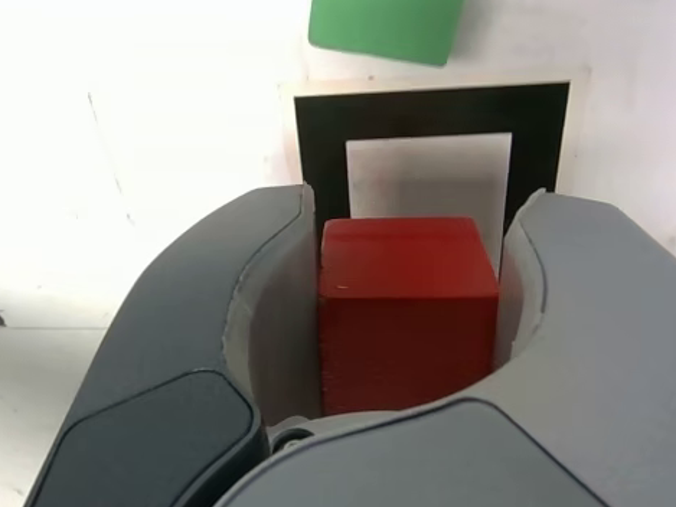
Next: the red cube at (408, 306) or pixel (277, 108), which is closer to the camera? Answer: The red cube at (408, 306).
How far off is pixel (232, 48) from whoever took this picture? Round it. Answer: 0.20 metres.
Between pixel (297, 26) and the red cube at (408, 306), how far is it? Round it. Answer: 0.12 metres.
Tell me which of pixel (297, 26) and pixel (382, 198) sits nearer to the lens. Answer: Pixel (297, 26).
Which has the lower depth value, pixel (146, 123) or pixel (412, 241)? Answer: Pixel (412, 241).
How far away does pixel (551, 138) sit from the point where this was shot? Round it. Answer: 0.21 metres.
Quick check: how far is pixel (146, 123) from pixel (382, 198)? Round it. Answer: 0.10 metres.
